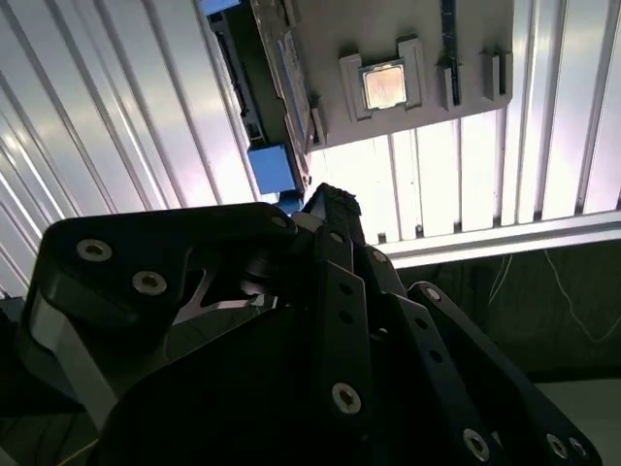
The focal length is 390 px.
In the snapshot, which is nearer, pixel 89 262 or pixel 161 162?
pixel 89 262

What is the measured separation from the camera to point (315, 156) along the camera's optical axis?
1.226ft

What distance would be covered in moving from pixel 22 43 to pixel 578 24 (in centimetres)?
46.5

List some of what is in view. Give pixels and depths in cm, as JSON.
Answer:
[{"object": "fixture", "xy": [388, 29], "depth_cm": 30.3}]

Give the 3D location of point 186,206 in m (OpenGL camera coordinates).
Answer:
(-0.130, 0.027, -0.410)

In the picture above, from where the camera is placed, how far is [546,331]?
5.242 ft

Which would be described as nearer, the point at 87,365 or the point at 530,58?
the point at 87,365

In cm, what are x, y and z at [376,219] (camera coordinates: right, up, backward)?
(7.2, 1.2, -40.7)

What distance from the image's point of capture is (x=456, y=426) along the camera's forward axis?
66mm

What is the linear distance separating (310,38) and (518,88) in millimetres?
184

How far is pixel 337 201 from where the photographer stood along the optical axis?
15.5cm

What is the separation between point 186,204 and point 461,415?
0.379 metres

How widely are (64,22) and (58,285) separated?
0.353 metres

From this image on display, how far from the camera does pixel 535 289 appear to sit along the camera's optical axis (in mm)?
1489

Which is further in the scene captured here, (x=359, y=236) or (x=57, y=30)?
(x=57, y=30)

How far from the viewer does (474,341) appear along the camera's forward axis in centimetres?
10.1

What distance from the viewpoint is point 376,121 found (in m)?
0.342

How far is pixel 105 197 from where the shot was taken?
0.409 m
